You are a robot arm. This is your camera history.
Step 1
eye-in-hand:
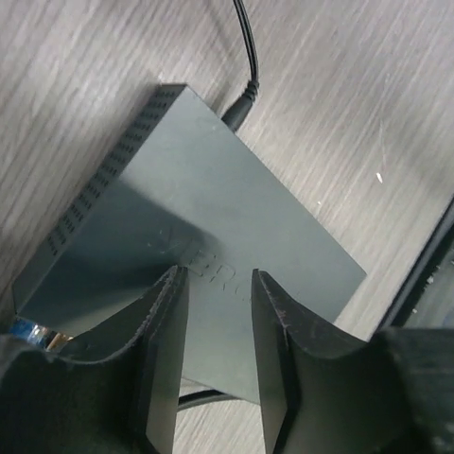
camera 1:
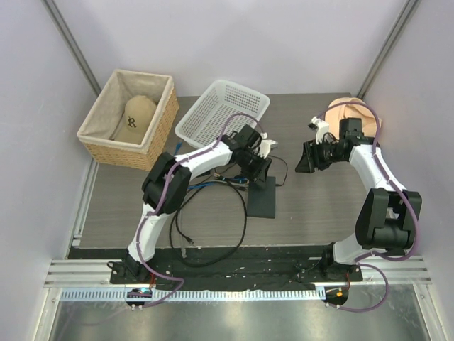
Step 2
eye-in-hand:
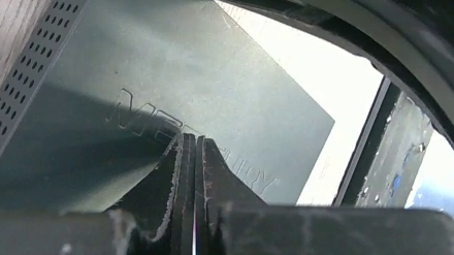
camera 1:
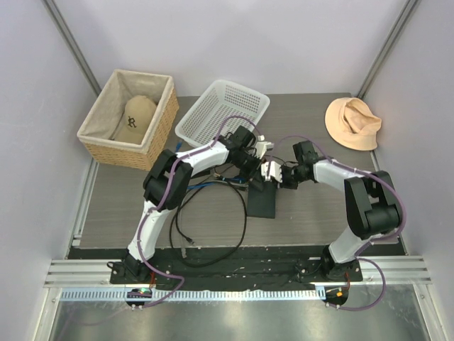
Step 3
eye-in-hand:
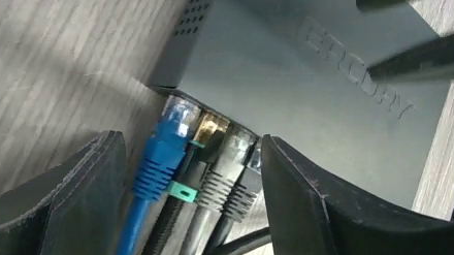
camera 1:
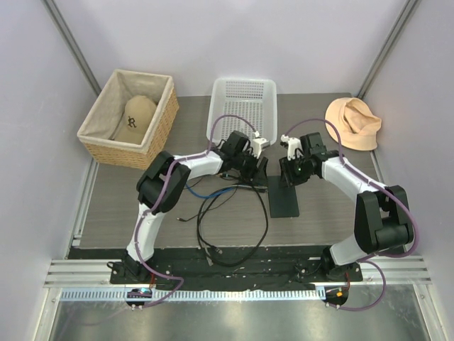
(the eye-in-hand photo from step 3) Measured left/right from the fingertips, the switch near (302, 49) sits 4.7 cm right.
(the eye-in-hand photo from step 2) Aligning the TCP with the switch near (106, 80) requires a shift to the left.
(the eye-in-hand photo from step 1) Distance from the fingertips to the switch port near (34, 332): 7.4 cm.
